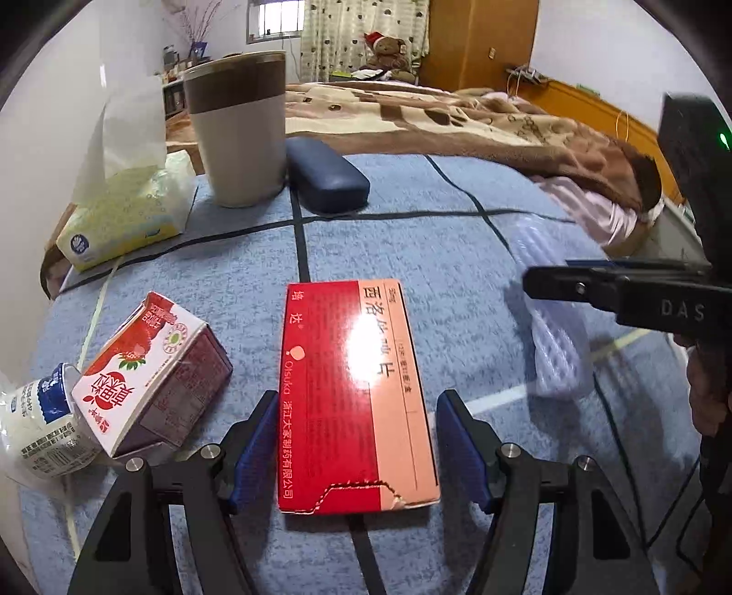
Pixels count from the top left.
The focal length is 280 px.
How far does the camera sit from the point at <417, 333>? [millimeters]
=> 142 millimeters
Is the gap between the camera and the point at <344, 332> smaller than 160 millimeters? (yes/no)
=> yes
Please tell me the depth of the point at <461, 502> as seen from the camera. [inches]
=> 3.7 inches
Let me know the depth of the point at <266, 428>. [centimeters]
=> 8.9 centimeters
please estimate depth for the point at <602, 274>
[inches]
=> 3.9 inches
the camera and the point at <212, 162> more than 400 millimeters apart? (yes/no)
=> no
